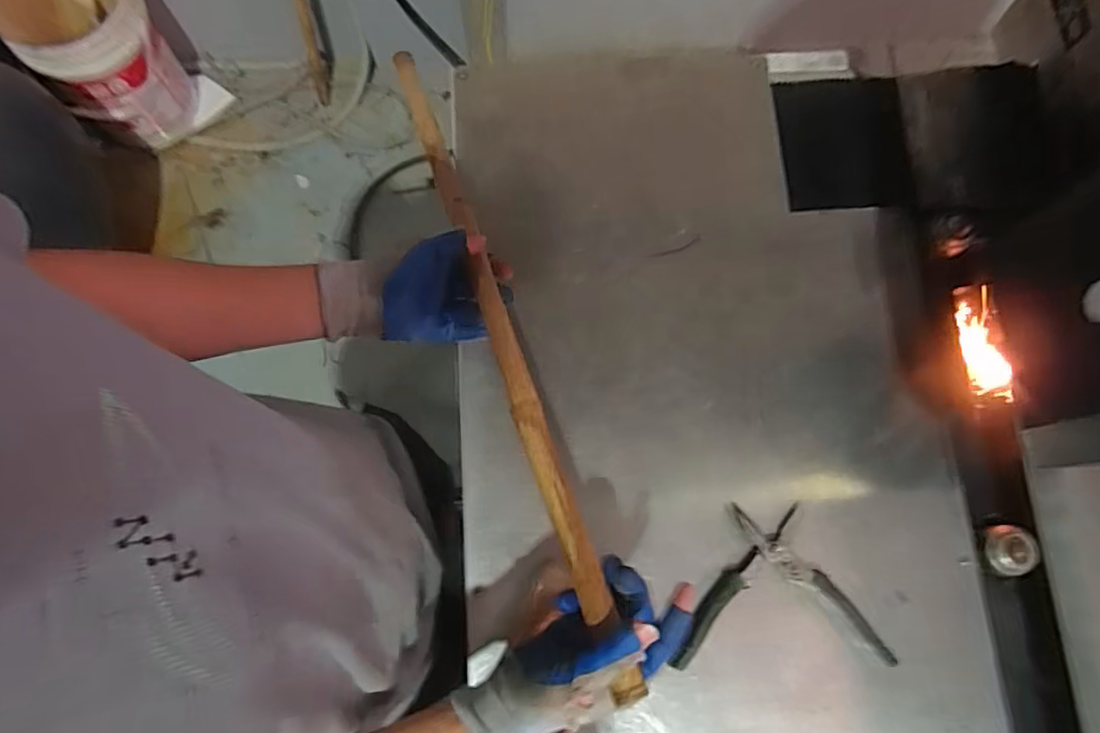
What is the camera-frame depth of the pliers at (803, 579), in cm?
59.3
